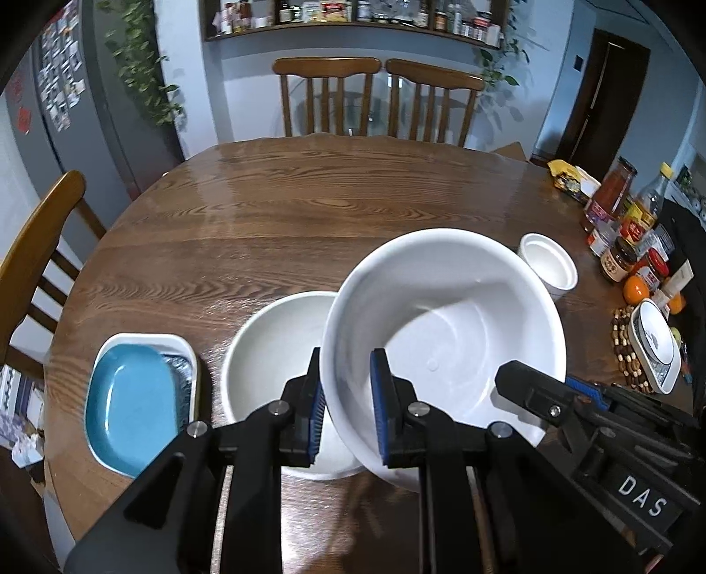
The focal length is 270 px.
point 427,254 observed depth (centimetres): 12.3
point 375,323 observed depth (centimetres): 13.4
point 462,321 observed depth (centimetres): 14.2
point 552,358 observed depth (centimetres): 10.3
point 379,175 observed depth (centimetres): 41.6
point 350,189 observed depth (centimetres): 38.7
